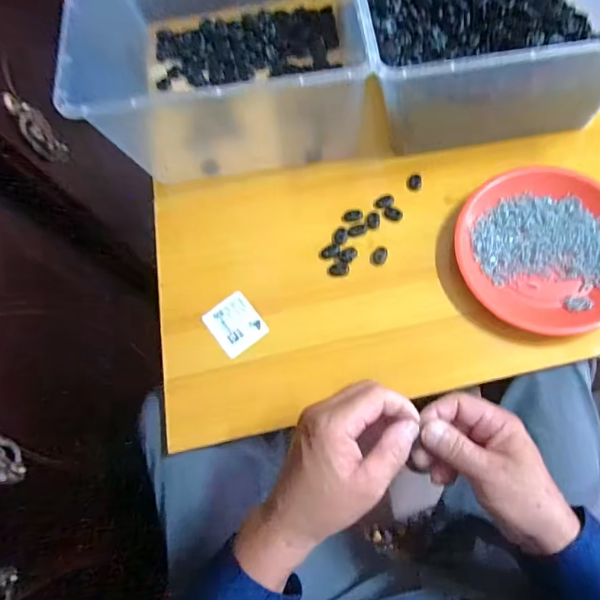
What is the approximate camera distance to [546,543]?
0.295 metres

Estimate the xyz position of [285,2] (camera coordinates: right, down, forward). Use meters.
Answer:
(-0.011, -0.409, 0.657)

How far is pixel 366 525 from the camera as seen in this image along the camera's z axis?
610mm

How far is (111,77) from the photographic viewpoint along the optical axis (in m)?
0.576

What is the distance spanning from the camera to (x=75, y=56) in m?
0.519

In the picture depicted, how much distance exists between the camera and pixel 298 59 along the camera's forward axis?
0.640 metres

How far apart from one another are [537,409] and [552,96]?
33.6 cm

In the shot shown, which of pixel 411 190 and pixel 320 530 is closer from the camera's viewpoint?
pixel 320 530

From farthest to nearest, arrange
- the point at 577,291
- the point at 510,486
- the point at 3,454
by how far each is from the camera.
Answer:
the point at 3,454 > the point at 577,291 > the point at 510,486

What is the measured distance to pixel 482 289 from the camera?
0.465m

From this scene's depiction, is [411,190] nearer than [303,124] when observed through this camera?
Yes

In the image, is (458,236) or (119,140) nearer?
(458,236)

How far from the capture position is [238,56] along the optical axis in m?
0.651

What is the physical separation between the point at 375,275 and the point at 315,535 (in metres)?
0.288

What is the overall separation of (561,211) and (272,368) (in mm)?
366

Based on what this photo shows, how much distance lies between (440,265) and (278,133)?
263 mm

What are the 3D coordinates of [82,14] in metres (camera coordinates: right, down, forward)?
(-0.220, -0.301, 0.544)

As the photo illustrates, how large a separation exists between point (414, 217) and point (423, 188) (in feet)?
0.129

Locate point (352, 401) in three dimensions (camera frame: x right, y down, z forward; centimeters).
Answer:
(4.1, 7.3, 32.8)

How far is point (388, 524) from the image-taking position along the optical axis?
60.1 centimetres

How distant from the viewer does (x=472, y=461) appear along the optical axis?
1.053ft

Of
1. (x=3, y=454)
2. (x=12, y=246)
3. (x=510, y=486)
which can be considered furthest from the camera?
(x=12, y=246)

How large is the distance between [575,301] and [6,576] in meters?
0.600
